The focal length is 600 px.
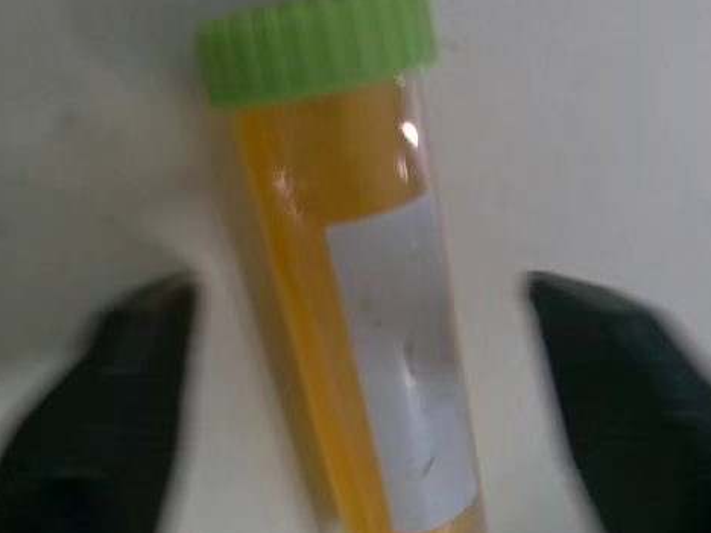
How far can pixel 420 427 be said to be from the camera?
0.111 metres

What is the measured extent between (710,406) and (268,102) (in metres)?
0.070

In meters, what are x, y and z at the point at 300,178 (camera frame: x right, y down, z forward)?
(-0.009, -0.014, 0.096)

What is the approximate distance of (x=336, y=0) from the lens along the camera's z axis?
0.089 metres

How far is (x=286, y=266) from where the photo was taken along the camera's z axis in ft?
0.333

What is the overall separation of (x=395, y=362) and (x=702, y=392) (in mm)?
47

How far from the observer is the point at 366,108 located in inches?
3.64

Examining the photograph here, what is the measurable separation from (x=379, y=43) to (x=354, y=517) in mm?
89

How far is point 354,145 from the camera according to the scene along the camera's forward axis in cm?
9.3

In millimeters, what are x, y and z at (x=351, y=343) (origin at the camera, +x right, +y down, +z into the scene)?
(-1, 13, 102)

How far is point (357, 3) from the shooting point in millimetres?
90

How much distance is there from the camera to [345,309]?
0.101 m

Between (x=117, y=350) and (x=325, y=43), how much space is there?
52 mm

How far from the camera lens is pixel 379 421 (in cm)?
10.8

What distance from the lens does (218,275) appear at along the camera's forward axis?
0.400ft

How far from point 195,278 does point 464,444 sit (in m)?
0.063

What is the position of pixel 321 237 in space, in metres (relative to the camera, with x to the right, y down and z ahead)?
(-0.006, -0.005, 0.099)
